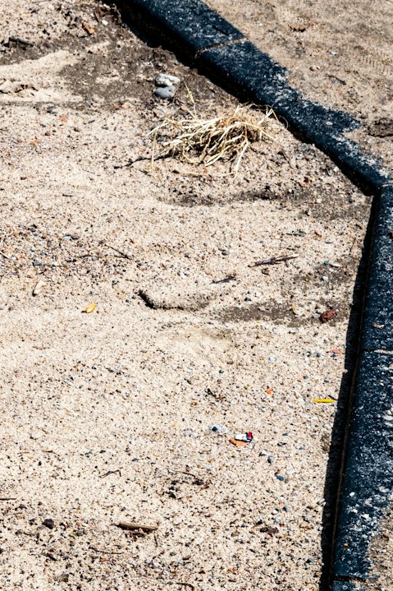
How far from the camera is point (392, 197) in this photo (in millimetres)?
4072

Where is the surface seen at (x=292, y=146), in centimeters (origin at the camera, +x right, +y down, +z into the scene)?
(33, -51, 435)

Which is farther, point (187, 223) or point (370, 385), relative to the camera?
point (187, 223)

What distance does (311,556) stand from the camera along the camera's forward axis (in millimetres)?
2974

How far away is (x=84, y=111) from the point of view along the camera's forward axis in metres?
4.44

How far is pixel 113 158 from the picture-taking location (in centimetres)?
423

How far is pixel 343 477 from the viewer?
3.10 metres

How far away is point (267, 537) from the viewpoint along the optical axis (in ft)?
9.88

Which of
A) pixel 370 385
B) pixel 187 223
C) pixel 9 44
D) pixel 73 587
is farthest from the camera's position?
pixel 9 44

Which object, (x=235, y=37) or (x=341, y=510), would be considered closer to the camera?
(x=341, y=510)

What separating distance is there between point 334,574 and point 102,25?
275 centimetres

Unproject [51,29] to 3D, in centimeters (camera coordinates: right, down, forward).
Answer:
(-56, -101, 485)

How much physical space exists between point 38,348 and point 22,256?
420mm

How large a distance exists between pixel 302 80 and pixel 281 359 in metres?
1.42

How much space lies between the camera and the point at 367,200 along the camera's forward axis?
414cm

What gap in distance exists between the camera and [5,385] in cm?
336

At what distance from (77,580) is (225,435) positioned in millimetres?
615

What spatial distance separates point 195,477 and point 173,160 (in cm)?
144

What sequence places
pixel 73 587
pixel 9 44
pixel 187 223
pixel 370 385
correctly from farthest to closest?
pixel 9 44 > pixel 187 223 > pixel 370 385 > pixel 73 587

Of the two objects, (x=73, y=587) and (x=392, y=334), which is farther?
(x=392, y=334)

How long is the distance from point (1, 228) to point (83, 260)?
29 cm

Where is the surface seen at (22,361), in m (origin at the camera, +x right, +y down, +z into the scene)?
(-0.49, 0.18, 3.44)

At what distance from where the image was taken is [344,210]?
410cm
